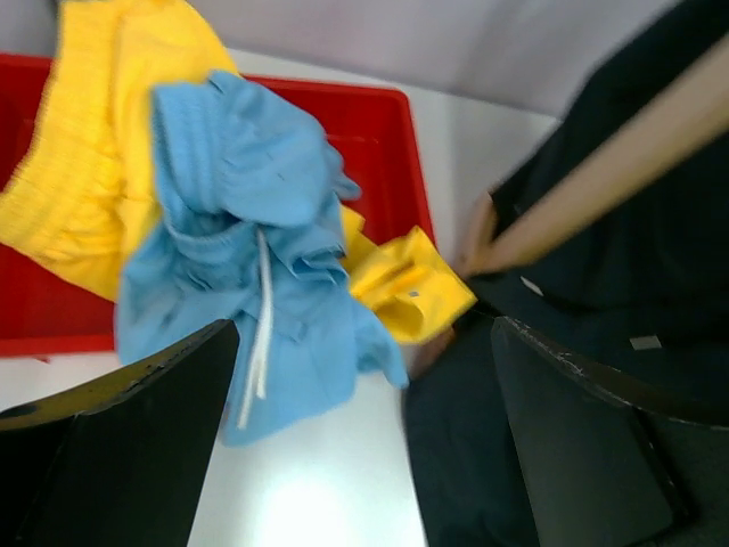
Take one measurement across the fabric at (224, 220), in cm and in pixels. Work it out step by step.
True size ≈ 30.8 cm
Opposite edges: (189, 85), (280, 429)
Apparent size = sqrt((280 - 189)^2 + (429 - 85)^2) = 356 px
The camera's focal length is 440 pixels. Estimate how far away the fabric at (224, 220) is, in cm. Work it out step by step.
Depth = focal length * true size / apparent size = 440 * 30.8 / 356 = 38.1 cm
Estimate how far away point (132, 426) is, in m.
0.083
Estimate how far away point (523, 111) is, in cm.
65.8
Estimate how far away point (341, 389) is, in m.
0.388
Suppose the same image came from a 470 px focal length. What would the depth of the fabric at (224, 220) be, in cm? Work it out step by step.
Depth = focal length * true size / apparent size = 470 * 30.8 / 356 = 40.7 cm
